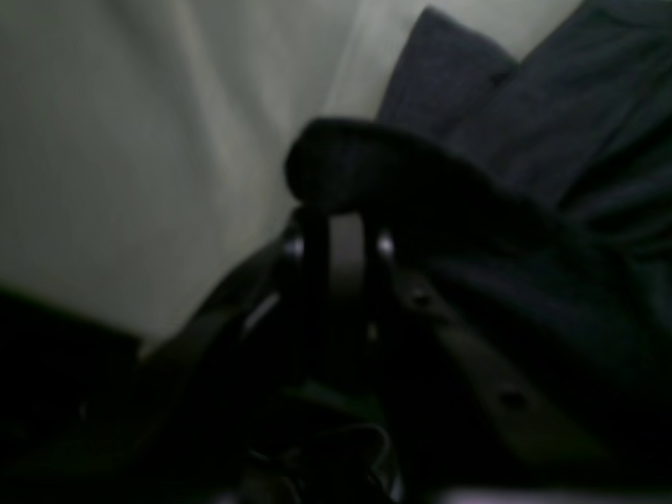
camera-to-point at 444,47 distance (cm) = 24.9
the point at 135,3 camera range (cm) = 22.8
the point at 603,207 distance to camera (cm) = 24.0
distance from camera to the point at 460,142 (cm) = 22.9
the point at 460,142 to the point at 135,3 dist (cm) = 18.9
greater camera distance (the point at 232,253, the point at 551,131) = point at 551,131
the point at 232,253 / the point at 551,131 distance (cm) = 18.5
distance between the point at 603,207 and the point at 654,68 (cm) = 10.4
